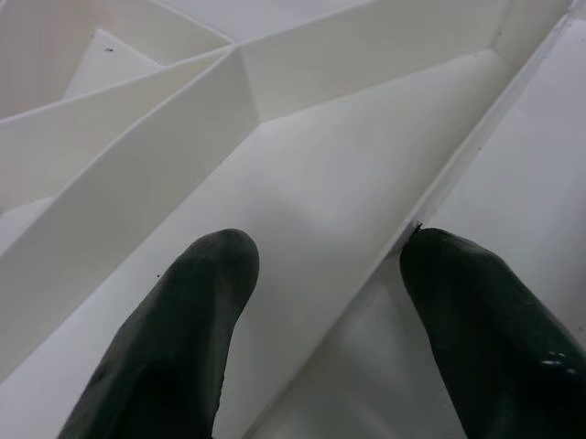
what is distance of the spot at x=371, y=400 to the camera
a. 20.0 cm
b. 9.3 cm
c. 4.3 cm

b

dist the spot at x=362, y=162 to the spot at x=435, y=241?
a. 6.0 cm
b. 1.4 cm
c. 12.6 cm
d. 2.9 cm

a

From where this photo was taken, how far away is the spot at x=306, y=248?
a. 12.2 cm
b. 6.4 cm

a

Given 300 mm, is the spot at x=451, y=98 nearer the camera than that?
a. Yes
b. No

a

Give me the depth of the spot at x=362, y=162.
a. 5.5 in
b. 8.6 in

a

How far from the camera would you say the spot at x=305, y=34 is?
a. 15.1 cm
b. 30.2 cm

a

